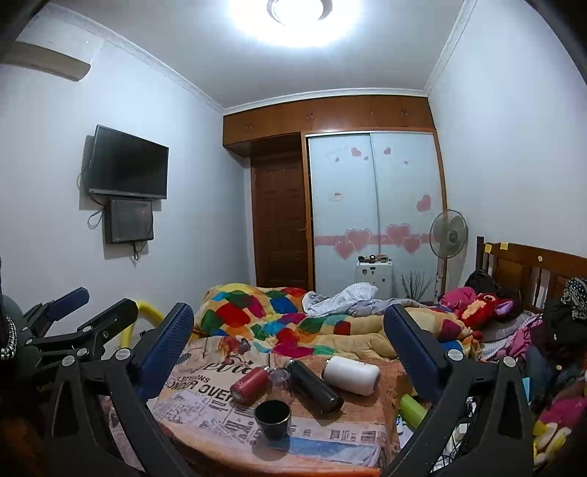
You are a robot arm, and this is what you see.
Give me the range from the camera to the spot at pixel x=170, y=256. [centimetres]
Approximately 182.3cm.
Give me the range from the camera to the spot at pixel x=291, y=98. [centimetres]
Approximately 239.8cm.
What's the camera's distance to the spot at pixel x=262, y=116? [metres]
Approximately 2.556m.
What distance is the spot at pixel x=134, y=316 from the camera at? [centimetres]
Approximately 13.8cm.
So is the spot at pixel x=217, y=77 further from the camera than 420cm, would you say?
No.
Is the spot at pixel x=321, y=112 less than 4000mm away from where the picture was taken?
Yes.
